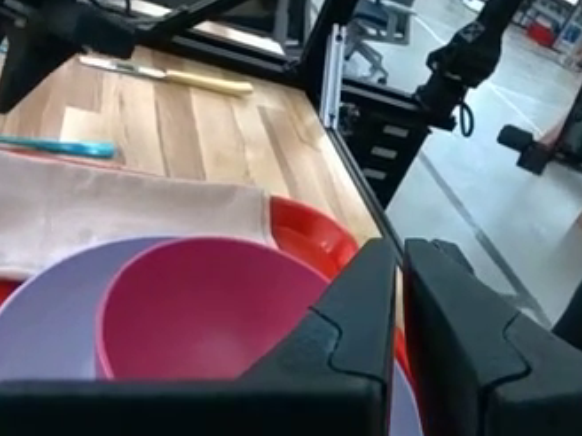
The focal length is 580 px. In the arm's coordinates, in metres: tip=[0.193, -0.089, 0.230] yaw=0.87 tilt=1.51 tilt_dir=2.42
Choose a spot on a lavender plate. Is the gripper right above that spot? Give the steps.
Lavender plate: pixel (38, 335)
Spot straight below the gripper: below the picture
Offset right in the picture ≈ -0.109 m
Offset up in the picture ≈ 0.162 m
Picture right, in the arm's axes = (cos(yaw), sin(yaw)) = (cos(0.87), sin(0.87)) = (0.645, 0.764)
Picture up, in the arm's axes = (-sin(yaw), cos(yaw)) = (-0.764, 0.645)
Move = offset right * picture right + offset up * picture up = -0.109 * (0.645, 0.764) + 0.162 * (-0.764, 0.645) = (-0.194, 0.021) m
Goal = tip + move = (0.193, -0.089) + (-0.194, 0.021) = (-0.001, -0.068) m
Distance to move = sqrt((-0.194)^2 + 0.021^2) = 0.195 m
Lined up (within 0.02 m)? 0.195 >= 0.02, so no
